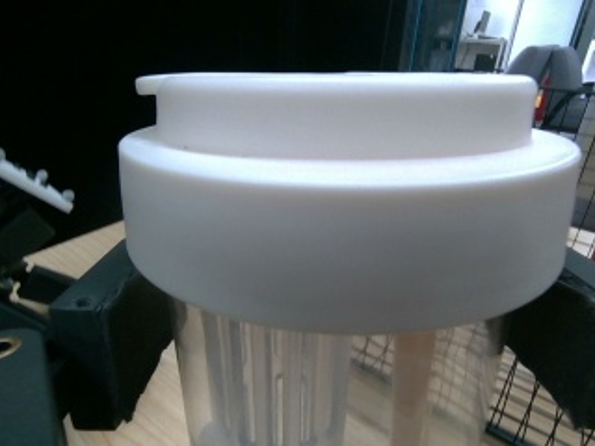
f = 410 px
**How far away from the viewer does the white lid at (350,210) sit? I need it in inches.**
~1.9 inches.

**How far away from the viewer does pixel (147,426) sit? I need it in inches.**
~8.8 inches.

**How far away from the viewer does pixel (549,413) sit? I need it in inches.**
~9.3 inches.

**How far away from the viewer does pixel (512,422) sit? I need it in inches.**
~9.1 inches.

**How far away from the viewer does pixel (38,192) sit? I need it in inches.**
~7.5 inches.

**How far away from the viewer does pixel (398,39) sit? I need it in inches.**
~52.3 inches.

